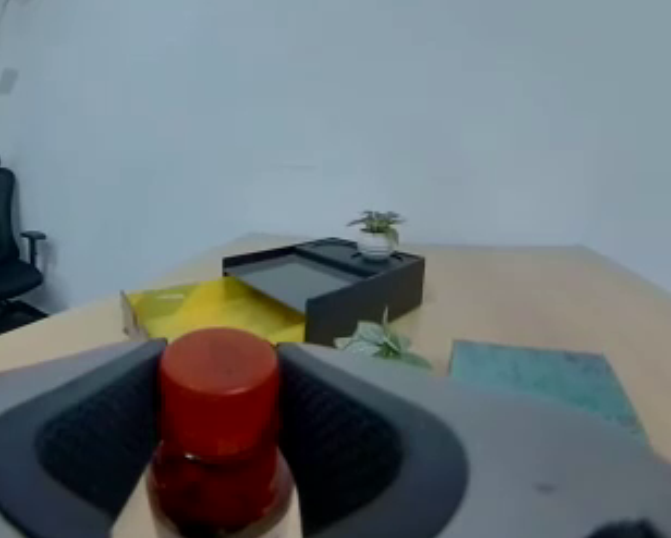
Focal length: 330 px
Does pixel (160, 184) appear closer to the camera than pixel (205, 260) in this picture?
A. No
B. Yes
Answer: A.
Does pixel (57, 75) appear closer to the camera than pixel (397, 269) in this picture?
A. Yes
B. No
Answer: B.
How far is pixel (179, 3) away from pixel (57, 75)?
A. 7.6 in
B. 16.0 in
C. 33.8 in
D. 71.5 in
Answer: C.
Is the camera more than 30 in away from pixel (160, 79)?
A. No
B. Yes
Answer: B.
How far is it from pixel (160, 184) over to pixel (397, 269)?
A. 41.2 in
B. 22.6 in
Answer: A.
Work out how far pixel (421, 149) is from the camera's viewpoint.
A. 37.7 in
B. 20.3 in
Answer: A.
Estimate, in the real 3D scene, the distance from pixel (205, 260) to pixel (421, 149).
A. 13.3 in
B. 3.2 in
C. 6.5 in
D. 27.1 in
Answer: D.
